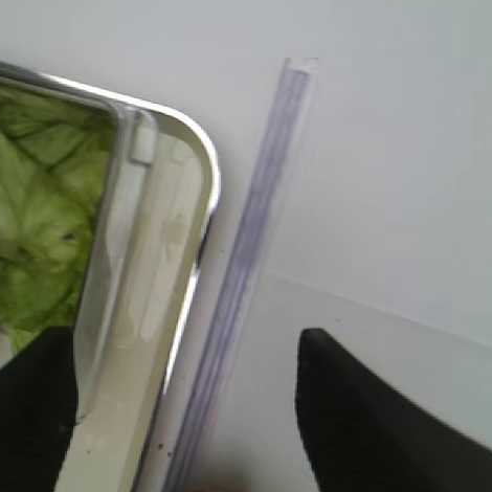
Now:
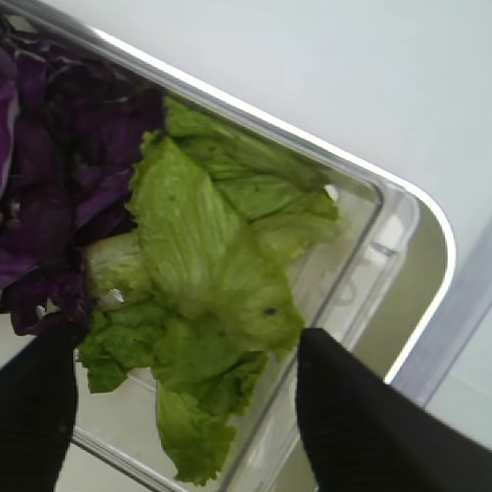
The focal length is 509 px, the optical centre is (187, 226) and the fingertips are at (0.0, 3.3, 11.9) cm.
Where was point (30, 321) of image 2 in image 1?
out of view
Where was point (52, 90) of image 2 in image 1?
out of view
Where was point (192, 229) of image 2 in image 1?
out of view
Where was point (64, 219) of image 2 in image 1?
out of view
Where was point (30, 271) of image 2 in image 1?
out of view
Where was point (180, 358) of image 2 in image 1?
[21, 299]
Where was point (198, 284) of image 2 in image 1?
[5, 225]
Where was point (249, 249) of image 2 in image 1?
[45, 189]
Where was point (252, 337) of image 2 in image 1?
[57, 261]
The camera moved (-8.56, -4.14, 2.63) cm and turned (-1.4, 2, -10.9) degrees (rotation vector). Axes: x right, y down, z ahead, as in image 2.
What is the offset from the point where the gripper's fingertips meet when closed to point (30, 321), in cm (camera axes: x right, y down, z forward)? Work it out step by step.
Same point in image 1: out of view, so can't triangulate
Estimated depth ≈ 22.4 cm
Right of the camera = (x - centre x) * depth / focal length = (30 - 187) * 22.4 / 509 = -6.9 cm
Down from the camera = (y - centre y) * depth / focal length = (321 - 226) * 22.4 / 509 = 4.2 cm
Offset = (right, down, depth) - fingertips = (-6.9, 4.2, 22.4) - (0.0, 3.3, 11.9) = (-6.9, 0.9, 10.5) cm
Between the fingers? no
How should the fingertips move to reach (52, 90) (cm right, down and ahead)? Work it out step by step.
Same point in image 1: out of view, so can't triangulate
Estimated depth ≈ 20.5 cm
Right of the camera = (x - centre x) * depth / focal length = (52 - 187) * 20.5 / 509 = -5.4 cm
Down from the camera = (y - centre y) * depth / focal length = (90 - 226) * 20.5 / 509 = -5.5 cm
Offset = (right, down, depth) - fingertips = (-5.4, -5.5, 20.5) - (0.0, 3.3, 11.9) = (-5.4, -8.8, 8.6) cm
Between the fingers? no
